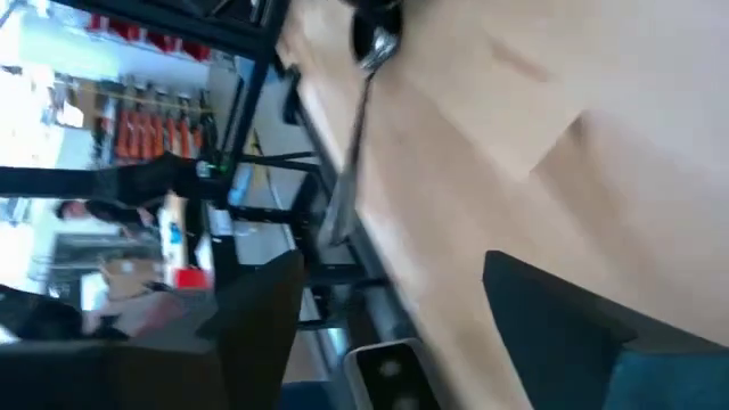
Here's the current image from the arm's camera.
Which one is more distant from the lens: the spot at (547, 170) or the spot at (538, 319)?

The spot at (547, 170)

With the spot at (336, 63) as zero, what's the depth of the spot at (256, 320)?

-252 millimeters

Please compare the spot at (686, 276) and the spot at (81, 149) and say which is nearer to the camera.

The spot at (686, 276)

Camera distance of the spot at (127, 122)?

3944 millimeters

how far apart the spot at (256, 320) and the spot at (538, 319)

58 millimeters

